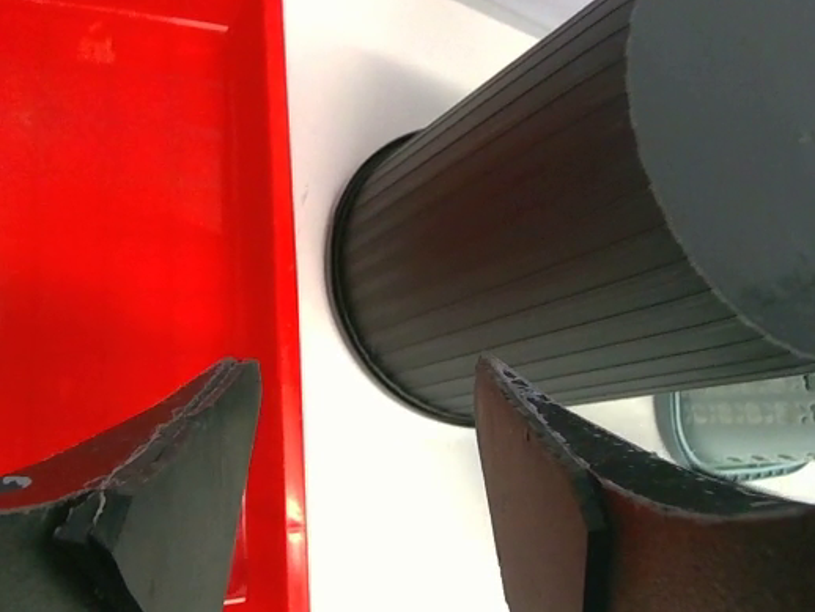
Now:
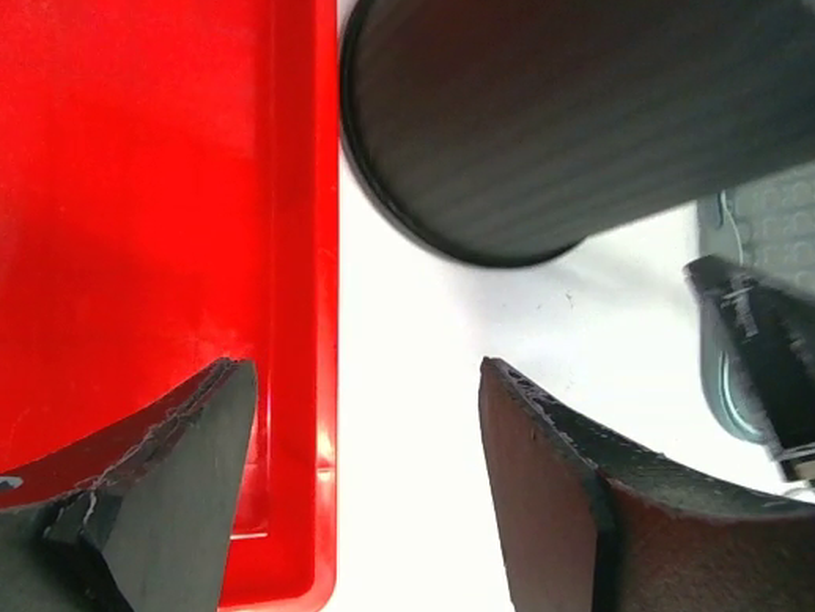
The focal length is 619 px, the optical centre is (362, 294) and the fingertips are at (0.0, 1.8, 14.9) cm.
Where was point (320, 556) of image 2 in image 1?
out of view
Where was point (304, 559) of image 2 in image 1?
out of view
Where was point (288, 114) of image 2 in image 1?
[250, 199]
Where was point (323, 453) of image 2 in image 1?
[292, 516]
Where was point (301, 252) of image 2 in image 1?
[265, 327]
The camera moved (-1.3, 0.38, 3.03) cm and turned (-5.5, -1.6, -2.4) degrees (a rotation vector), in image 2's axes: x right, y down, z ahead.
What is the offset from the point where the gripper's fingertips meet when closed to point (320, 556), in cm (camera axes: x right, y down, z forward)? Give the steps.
In image 1: out of view, so can't triangulate
Depth ≈ 30.9 cm
Right of the camera = (x - centre x) · depth / focal length = (320 - 362) · 30.9 / 619 = -2.1 cm
Down from the camera = (y - centre y) · depth / focal length = (556 - 294) · 30.9 / 619 = 13.1 cm
Offset = (right, down, depth) - fingertips = (-2.1, 13.1, 30.9) - (0.0, 1.8, 14.9) = (-2.1, 11.3, 16.0) cm
If I closed now, would that point be between the fingertips? no
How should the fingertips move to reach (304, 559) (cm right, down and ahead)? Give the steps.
In image 1: out of view, so can't triangulate
Depth ≈ 31.4 cm
Right of the camera = (x - centre x) · depth / focal length = (304 - 362) · 31.4 / 619 = -2.9 cm
Down from the camera = (y - centre y) · depth / focal length = (559 - 294) · 31.4 / 619 = 13.4 cm
Offset = (right, down, depth) - fingertips = (-2.9, 13.4, 31.4) - (0.0, 1.8, 14.9) = (-2.9, 11.6, 16.5) cm
If I closed now, would that point be between the fingertips? no
